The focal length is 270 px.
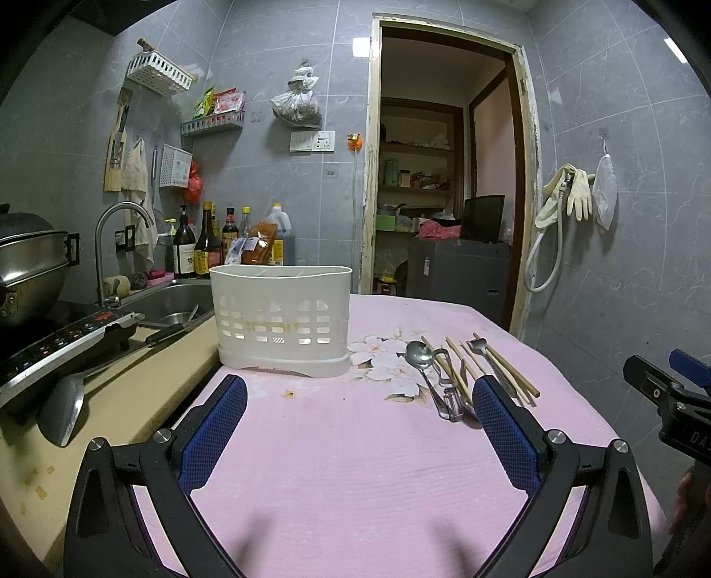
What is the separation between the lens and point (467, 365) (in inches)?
14.11

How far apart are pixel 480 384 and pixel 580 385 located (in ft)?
3.439

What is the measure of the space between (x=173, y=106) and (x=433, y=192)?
79.45 inches

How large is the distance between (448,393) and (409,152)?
2.297 m

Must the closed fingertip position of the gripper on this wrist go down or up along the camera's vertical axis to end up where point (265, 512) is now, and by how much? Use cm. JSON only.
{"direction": "down", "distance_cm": 11.0}

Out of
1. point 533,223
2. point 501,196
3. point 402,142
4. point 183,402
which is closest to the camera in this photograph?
point 183,402

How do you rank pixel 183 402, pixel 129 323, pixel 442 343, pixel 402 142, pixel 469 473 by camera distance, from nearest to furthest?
1. pixel 469 473
2. pixel 183 402
3. pixel 129 323
4. pixel 442 343
5. pixel 402 142

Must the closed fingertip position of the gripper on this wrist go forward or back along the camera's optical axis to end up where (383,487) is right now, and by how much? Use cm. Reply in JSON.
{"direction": "forward", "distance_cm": 3.8}

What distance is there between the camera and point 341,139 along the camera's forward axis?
897mm

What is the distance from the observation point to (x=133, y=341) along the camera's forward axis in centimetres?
34.1

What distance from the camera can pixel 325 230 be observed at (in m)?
0.992

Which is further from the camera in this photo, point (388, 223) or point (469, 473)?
point (388, 223)

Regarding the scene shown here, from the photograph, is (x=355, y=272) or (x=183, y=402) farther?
(x=355, y=272)

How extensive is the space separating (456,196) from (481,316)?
6.002 feet

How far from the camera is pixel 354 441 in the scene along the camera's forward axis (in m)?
0.218

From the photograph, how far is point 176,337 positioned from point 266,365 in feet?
0.658

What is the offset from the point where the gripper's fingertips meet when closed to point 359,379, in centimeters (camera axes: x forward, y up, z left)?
(19.0, -6.2, -0.3)

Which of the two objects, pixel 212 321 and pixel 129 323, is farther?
pixel 212 321

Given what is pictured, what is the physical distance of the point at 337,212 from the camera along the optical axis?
3.200ft

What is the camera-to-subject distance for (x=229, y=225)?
928 millimetres

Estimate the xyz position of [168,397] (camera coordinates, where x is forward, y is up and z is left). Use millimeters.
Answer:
(238, -110, 212)

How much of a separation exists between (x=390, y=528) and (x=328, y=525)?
1.63 inches

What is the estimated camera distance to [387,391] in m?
0.296

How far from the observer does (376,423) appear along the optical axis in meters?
0.245

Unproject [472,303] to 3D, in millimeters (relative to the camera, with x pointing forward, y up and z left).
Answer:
(1431, -24, -645)

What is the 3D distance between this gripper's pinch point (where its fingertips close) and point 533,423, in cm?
8.5

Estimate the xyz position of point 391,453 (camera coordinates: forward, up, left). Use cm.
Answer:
(20.6, -13.1, -3.0)
